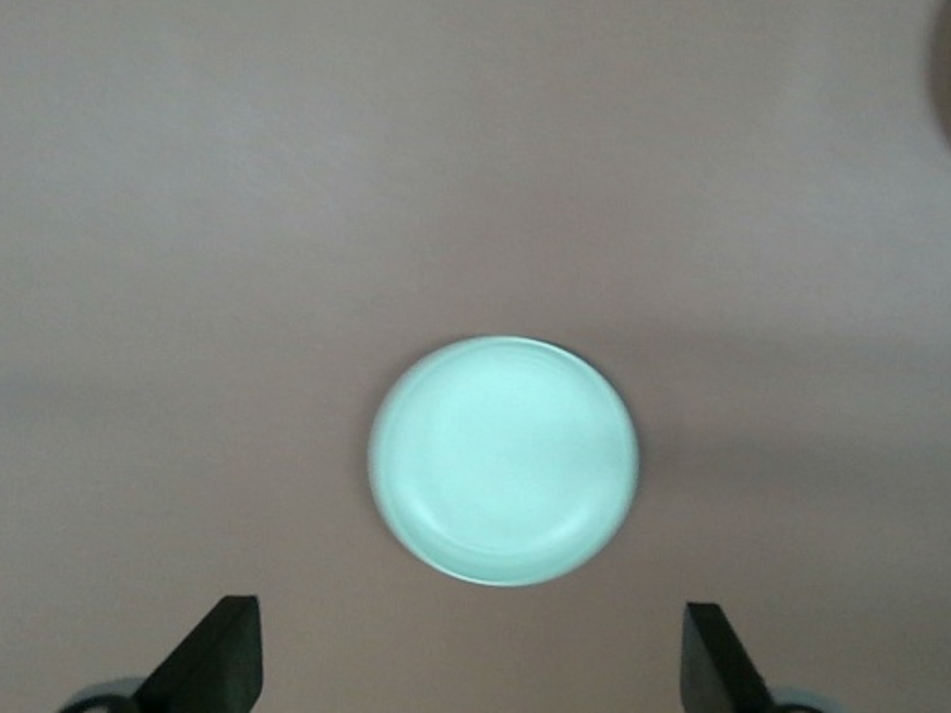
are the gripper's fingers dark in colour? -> yes, both of the gripper's fingers are dark.
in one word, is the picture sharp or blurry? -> blurry
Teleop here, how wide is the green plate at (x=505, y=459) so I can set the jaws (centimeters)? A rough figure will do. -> 21 centimeters.
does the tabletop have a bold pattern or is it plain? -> it's a plain brownish-grey surface with no bold pattern.
